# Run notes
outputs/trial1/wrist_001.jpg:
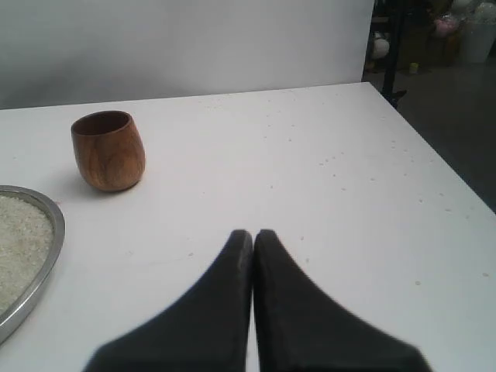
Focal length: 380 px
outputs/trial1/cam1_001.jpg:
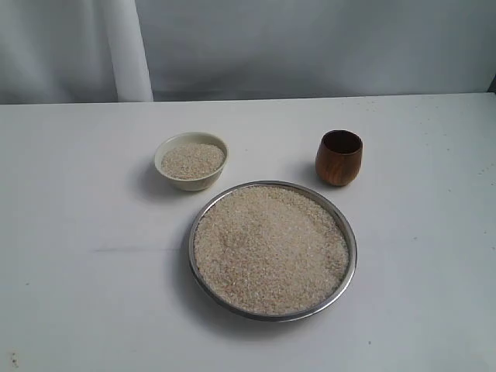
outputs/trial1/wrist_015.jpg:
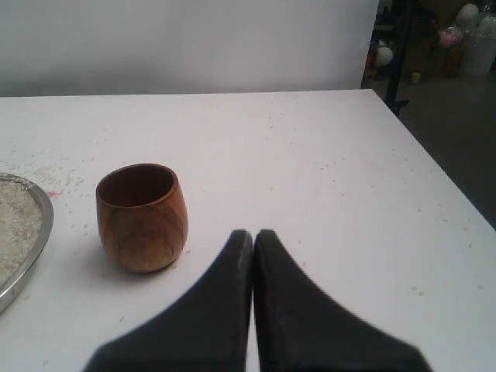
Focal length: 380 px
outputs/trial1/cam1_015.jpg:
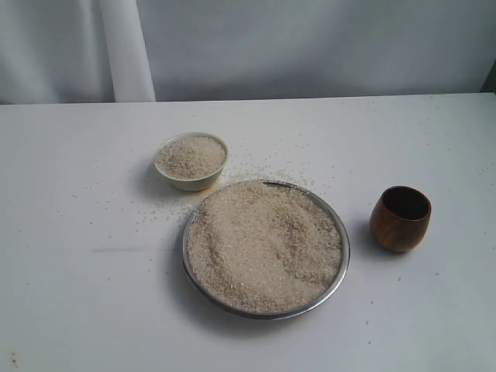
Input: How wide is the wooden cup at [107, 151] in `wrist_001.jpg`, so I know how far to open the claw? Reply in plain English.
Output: It measures about 2.9 inches.
